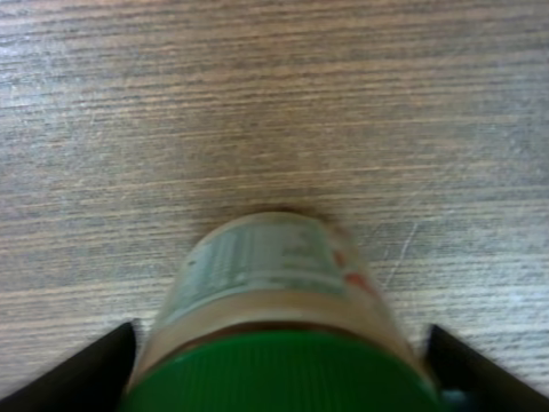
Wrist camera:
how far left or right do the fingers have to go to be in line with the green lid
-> Right by 0.4 centimetres
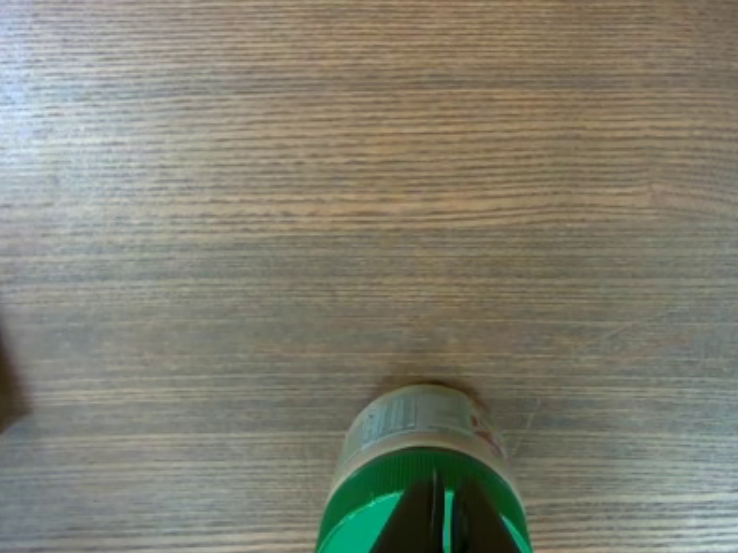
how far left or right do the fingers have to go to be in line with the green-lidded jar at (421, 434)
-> Left by 0.9 centimetres
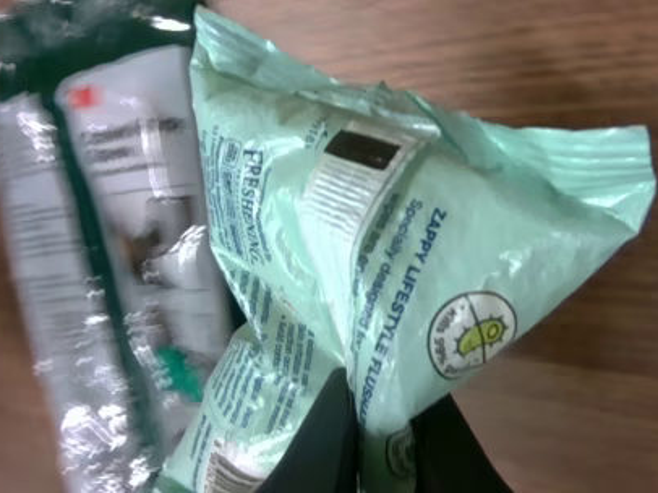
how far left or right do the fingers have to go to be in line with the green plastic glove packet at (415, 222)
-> Right by 0.4 centimetres
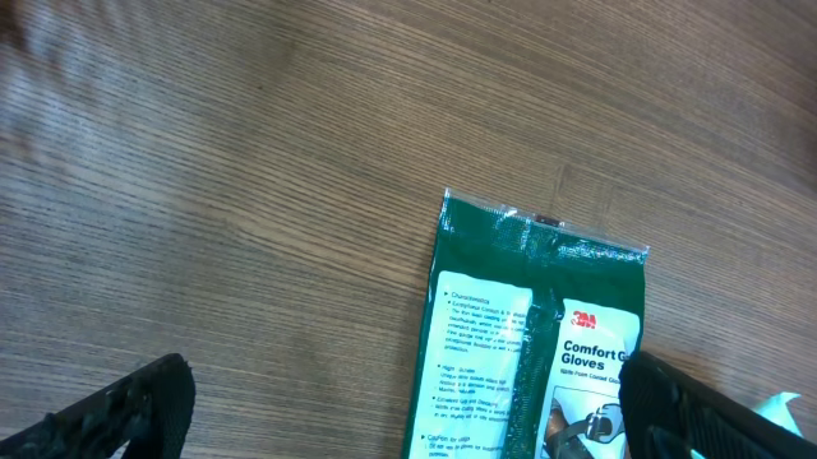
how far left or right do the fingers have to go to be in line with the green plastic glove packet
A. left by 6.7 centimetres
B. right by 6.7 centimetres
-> B
